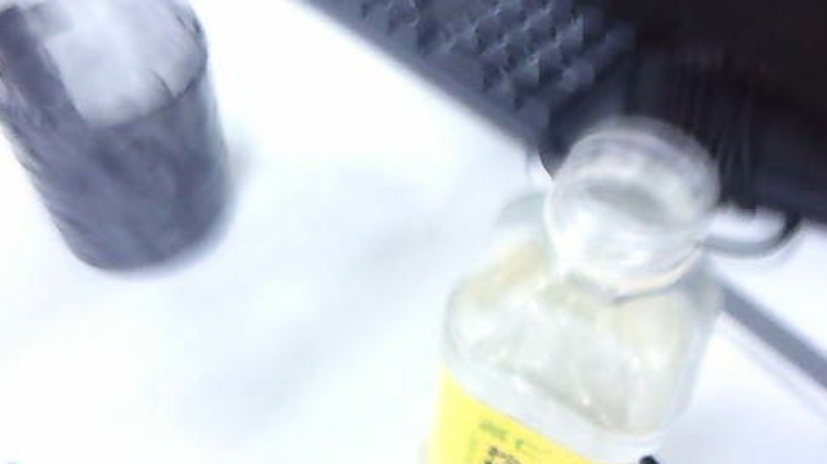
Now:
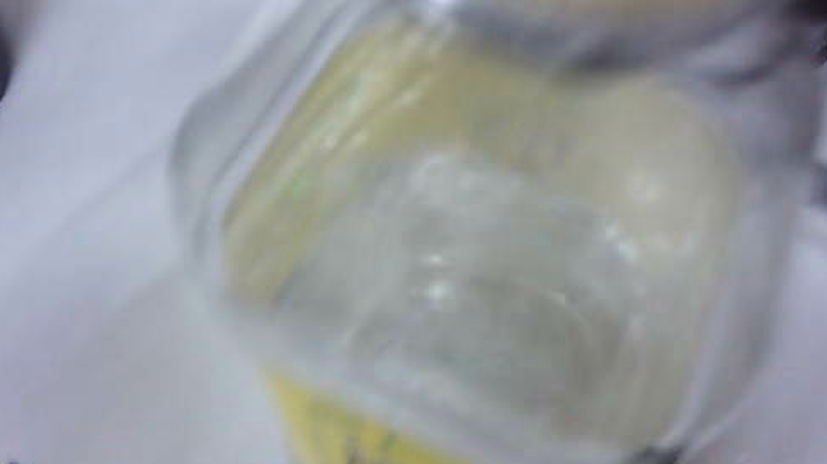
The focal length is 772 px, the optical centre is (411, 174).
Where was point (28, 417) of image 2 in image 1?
[228, 433]
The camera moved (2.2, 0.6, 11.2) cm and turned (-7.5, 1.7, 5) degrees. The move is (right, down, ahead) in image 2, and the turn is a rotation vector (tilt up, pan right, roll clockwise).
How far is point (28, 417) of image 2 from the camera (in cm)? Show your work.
In image 1: (228, 433)
Lens distortion: small
Corrected for the turn = (228, 433) rotated by (7.5, -1.7, -5) degrees = (229, 341)
Disparity in x = 229 − 28 = 201 px
Pixels from centre = 229 − 411 = -182 px
Depth = (focal length × move right − pixels from centre × move ahead) ÷ disparity = (772 × 2.2 − (-182) × 11.2) ÷ 201 = (1698.4 − (-2038.4)) ÷ 201 = 3736.8 ÷ 201 = 18.6 cm
